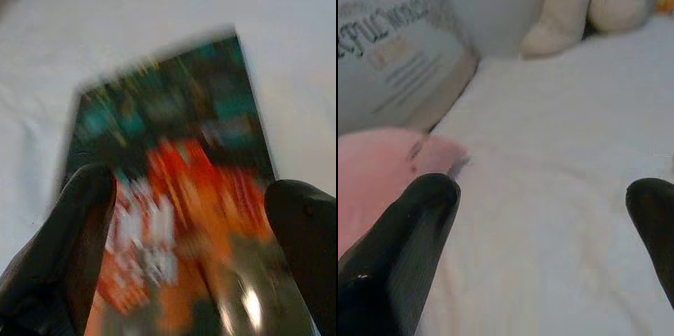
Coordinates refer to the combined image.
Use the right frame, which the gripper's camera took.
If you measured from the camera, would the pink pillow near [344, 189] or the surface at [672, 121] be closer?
the pink pillow near [344, 189]
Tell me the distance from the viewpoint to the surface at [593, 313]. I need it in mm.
approx. 281 millimeters
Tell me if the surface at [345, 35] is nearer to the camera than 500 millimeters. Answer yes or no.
no
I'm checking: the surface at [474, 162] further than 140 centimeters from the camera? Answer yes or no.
no
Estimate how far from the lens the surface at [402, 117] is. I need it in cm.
approx. 73.0 centimeters
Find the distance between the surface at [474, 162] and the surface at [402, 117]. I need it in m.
approx. 0.272 meters
